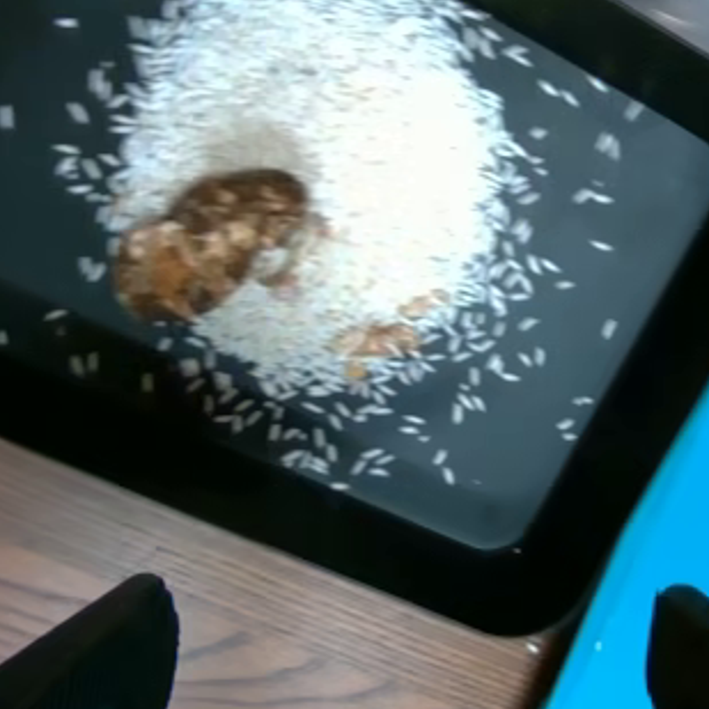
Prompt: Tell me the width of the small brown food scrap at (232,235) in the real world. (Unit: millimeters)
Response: Maybe 33 mm.

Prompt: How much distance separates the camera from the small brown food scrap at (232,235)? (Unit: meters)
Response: It's 0.218 m away.

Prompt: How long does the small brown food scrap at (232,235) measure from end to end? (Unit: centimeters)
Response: close to 6.3 cm

